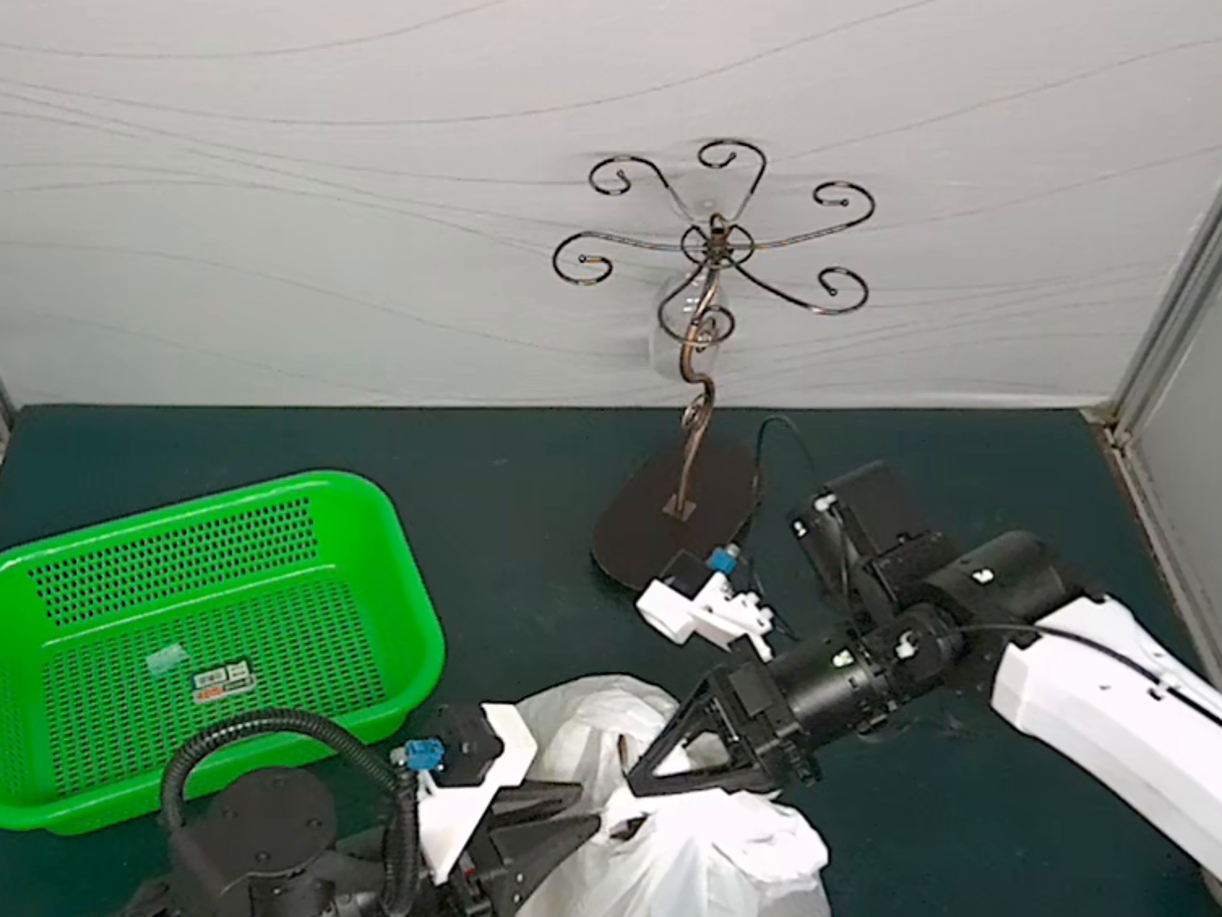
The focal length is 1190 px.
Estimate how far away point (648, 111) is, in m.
1.01
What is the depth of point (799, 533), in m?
0.67
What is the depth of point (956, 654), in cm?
57.8
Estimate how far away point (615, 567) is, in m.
1.09
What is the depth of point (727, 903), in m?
0.66
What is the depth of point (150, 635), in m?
1.06
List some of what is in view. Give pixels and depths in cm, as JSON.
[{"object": "bronze scroll hanger stand", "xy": [682, 512], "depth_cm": 113.1}]
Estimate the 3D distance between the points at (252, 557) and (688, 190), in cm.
49.7
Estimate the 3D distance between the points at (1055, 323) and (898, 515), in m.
0.66
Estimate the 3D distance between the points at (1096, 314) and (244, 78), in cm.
83.8
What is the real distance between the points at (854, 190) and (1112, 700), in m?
0.53
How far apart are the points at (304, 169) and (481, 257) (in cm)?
17.8
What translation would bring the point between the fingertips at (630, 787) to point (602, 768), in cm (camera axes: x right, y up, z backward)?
-1.4, 0.5, -3.0
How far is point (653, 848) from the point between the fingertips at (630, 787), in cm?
3.7
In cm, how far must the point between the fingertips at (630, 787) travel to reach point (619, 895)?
6.2
